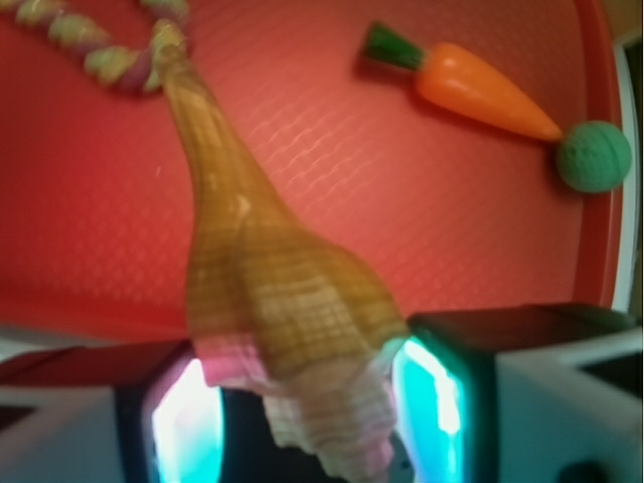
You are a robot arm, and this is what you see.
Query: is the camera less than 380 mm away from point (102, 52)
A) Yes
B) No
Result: A
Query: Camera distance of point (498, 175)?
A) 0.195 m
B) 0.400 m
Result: A
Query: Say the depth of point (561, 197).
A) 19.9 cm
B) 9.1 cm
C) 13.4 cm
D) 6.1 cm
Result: A
